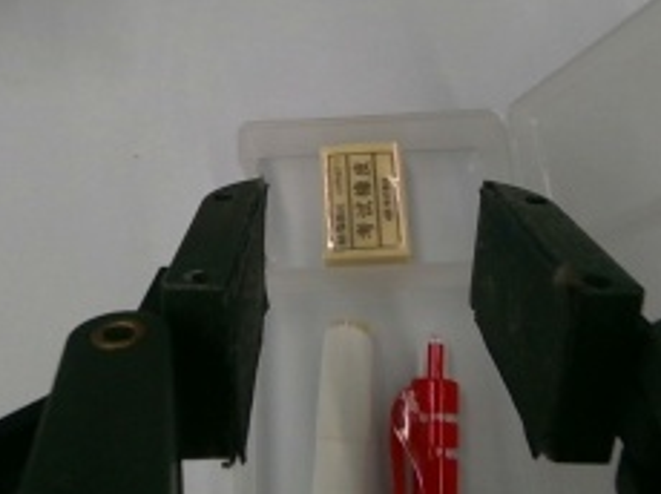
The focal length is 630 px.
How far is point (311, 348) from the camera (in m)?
0.165
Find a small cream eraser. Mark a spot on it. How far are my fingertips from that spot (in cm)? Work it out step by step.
Where the fingertips would meet: at (358, 220), depth ~ 11.2 cm
Small cream eraser: at (363, 168), depth ~ 16.9 cm
Ahead = object depth - fingertip depth = 16.9 - 11.2 = 5.7 cm
Right of the fingertips ~ 0.6 cm
Down from the fingertips ~ -1.1 cm
Straight-line distance = sqrt(ahead**2 + right**2 + down**2) = sqrt(5.7**2 + 0.6**2 + (-1.1)**2) = 5.8 cm
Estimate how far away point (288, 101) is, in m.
0.196
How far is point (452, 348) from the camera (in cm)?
16.3
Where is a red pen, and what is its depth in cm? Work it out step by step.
Location: (426, 403)
Edge pixels: (392, 433), (458, 433)
Apparent size = 458 - 392 = 66 px
Real size ~ 1.5 cm
Distance = focal length * real size / apparent size = 630 * 1.5 / 66 = 14.3 cm
